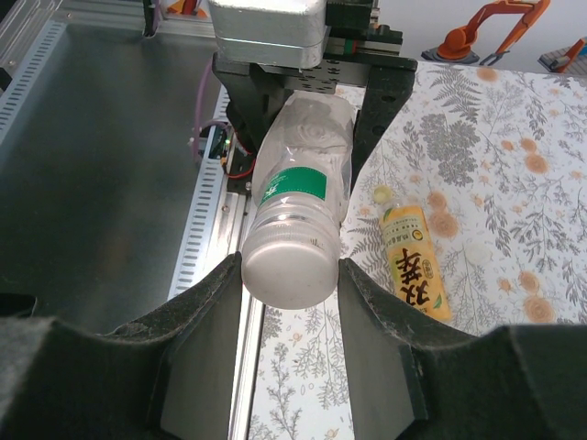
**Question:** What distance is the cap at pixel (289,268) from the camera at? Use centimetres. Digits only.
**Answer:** 13.9

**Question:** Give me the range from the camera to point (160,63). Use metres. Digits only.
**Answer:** 0.690

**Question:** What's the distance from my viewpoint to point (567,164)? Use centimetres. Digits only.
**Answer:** 61.8

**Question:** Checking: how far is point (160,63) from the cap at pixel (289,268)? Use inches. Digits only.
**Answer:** 27.0

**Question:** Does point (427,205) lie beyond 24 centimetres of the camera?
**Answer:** yes

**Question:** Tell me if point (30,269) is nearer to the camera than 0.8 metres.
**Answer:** yes

